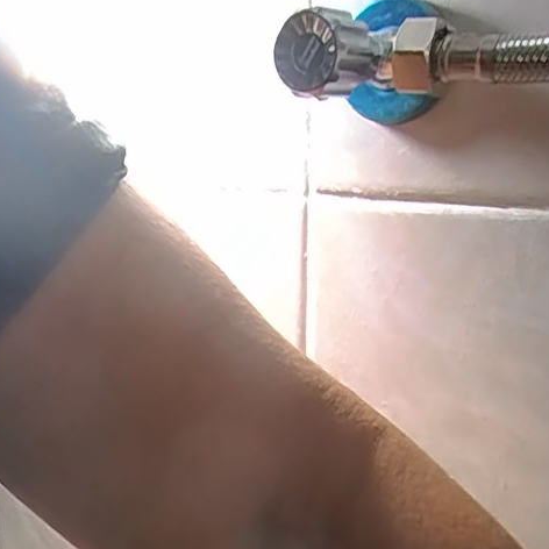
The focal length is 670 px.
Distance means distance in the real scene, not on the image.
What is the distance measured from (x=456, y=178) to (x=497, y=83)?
4.2cm

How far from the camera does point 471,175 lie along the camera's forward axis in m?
0.24

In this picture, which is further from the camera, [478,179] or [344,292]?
[344,292]

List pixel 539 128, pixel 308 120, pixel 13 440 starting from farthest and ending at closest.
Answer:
pixel 308 120 → pixel 539 128 → pixel 13 440

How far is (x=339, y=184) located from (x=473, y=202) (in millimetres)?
56

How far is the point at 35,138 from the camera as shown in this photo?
191mm

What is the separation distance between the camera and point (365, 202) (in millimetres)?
271

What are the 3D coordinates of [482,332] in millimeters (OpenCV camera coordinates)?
(79, 22, 253)

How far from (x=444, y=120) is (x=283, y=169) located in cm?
8.0

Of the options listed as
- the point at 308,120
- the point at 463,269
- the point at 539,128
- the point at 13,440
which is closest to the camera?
the point at 13,440

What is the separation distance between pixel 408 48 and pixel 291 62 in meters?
0.04

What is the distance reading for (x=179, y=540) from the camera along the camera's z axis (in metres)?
0.20

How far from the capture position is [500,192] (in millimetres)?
239

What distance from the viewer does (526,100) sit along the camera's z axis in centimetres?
22.0

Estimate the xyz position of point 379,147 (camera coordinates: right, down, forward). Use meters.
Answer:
(0.041, -0.049, 0.261)

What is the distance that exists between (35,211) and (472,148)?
0.485ft

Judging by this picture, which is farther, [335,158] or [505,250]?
[335,158]

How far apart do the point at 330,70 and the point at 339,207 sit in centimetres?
8.4

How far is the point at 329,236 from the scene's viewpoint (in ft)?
0.93

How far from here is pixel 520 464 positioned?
9.85 inches

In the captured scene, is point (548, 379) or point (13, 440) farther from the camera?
point (548, 379)

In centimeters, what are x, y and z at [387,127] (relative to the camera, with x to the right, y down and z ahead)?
(4.4, -5.7, 26.0)

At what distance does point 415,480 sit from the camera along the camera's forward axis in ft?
0.63
